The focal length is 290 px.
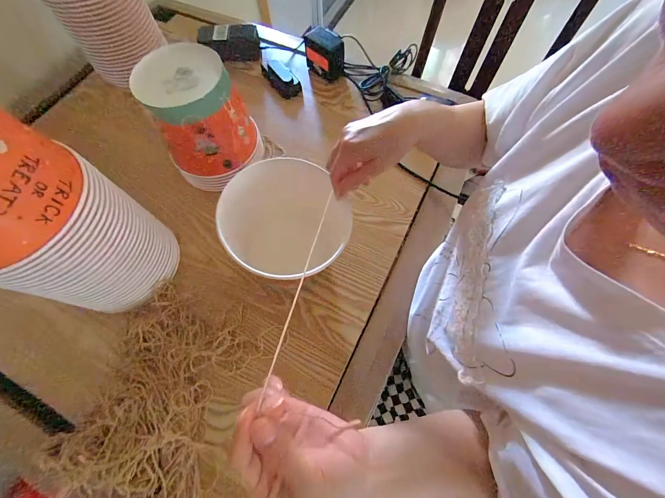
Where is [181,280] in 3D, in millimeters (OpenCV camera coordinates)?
(-240, 51, 453)

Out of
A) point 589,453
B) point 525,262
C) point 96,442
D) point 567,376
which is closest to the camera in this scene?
point 589,453

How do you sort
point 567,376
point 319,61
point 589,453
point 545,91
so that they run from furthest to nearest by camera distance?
1. point 319,61
2. point 545,91
3. point 567,376
4. point 589,453

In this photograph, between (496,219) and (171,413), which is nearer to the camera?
(496,219)

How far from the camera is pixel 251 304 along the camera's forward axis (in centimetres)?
44.3

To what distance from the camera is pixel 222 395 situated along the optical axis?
0.399 meters

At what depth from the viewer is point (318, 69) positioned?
612 millimetres

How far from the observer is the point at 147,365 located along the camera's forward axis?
39.6 cm

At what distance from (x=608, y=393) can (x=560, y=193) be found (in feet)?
0.507

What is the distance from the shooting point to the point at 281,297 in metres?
0.450

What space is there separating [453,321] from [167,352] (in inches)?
15.04

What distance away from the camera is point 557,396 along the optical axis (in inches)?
7.97

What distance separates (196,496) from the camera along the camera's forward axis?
349 millimetres

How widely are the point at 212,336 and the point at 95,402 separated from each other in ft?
0.548

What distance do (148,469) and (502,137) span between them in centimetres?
58.6

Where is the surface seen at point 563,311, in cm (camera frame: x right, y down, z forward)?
(17.0, 4.6, 21.1)

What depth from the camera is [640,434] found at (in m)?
0.157

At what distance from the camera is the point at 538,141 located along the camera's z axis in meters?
0.274

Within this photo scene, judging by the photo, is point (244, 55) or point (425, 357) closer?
point (425, 357)

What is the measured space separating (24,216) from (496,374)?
0.446 m

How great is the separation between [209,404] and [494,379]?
0.353 meters

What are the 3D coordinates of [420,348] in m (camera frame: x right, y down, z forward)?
(0.133, 0.150, 0.430)

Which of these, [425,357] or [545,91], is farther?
[425,357]
